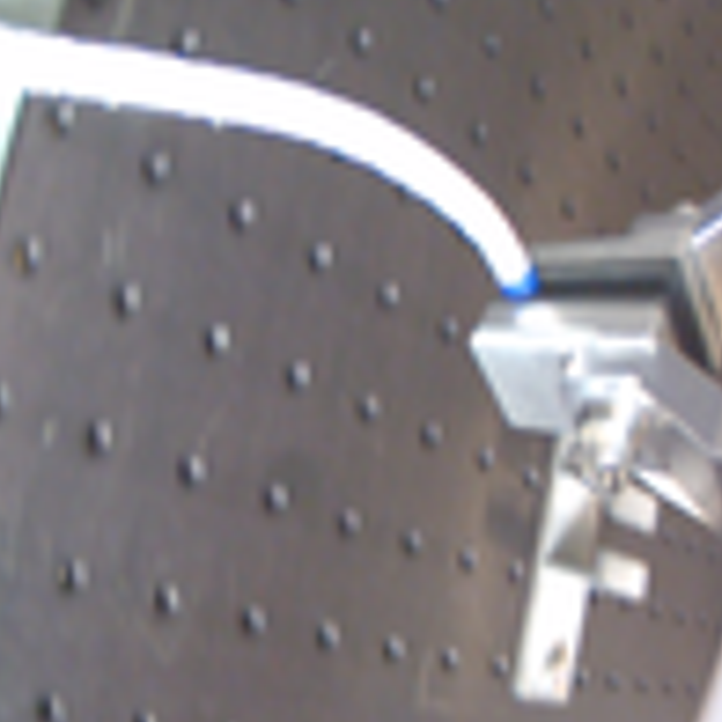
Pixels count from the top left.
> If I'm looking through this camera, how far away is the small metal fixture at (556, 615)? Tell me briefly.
Depth: 0.268 meters.
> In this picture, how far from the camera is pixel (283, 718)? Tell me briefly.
Its depth is about 0.203 meters.
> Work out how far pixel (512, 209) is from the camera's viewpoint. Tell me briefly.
Looks like 0.254 meters.
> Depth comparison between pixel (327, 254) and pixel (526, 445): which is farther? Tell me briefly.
Pixel (526, 445), I'd say.
